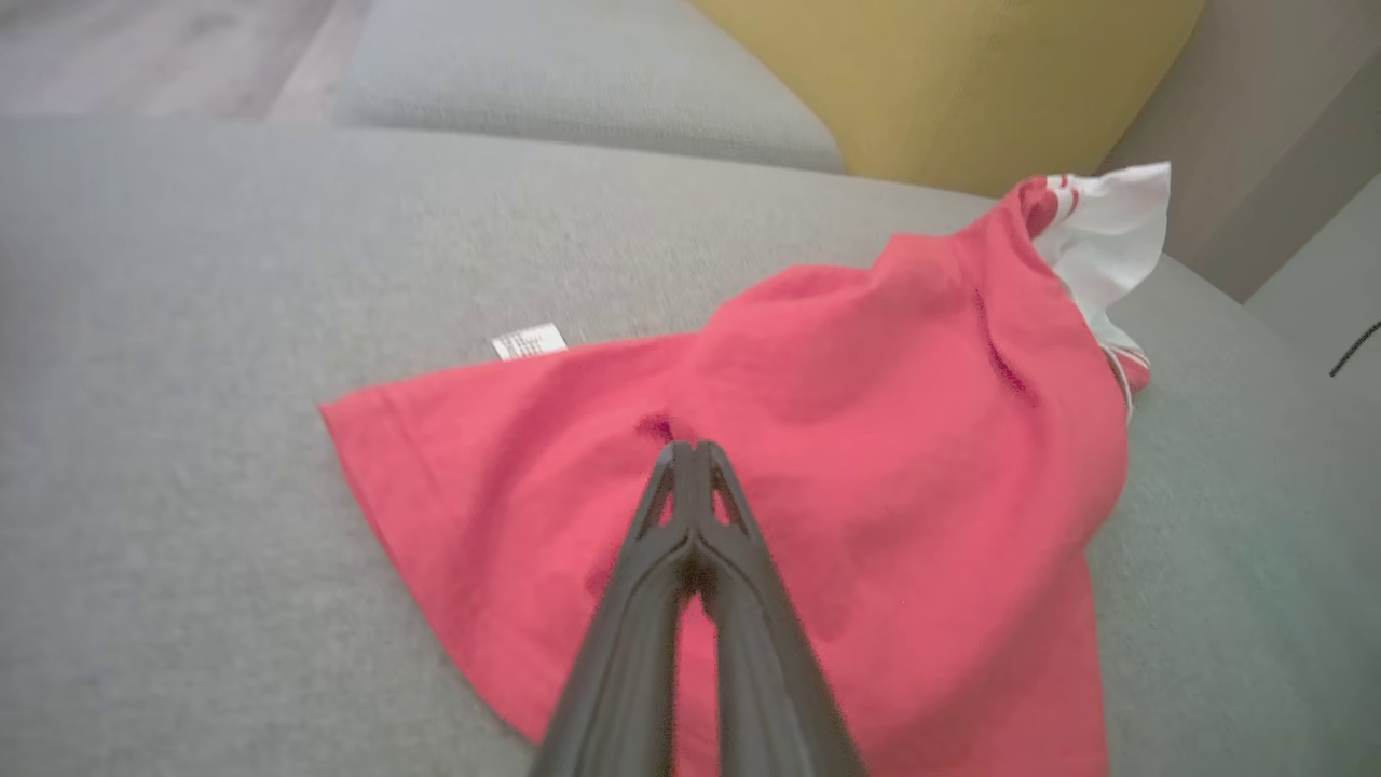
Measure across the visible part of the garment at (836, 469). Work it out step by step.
True size ~ 24.6 cm
Edge pixels: (343, 469), (1126, 469)
Size in the image = 1126 - 343 = 783 px
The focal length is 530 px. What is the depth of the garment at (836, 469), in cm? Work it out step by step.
Depth = focal length * true size / size in the image = 530 * 24.6 / 783 = 16.7 cm
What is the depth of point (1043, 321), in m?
0.217
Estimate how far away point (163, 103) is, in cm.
101.3
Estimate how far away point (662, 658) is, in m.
0.063
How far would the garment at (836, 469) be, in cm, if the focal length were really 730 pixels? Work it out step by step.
Depth = focal length * true size / size in the image = 730 * 24.6 / 783 = 22.9 cm
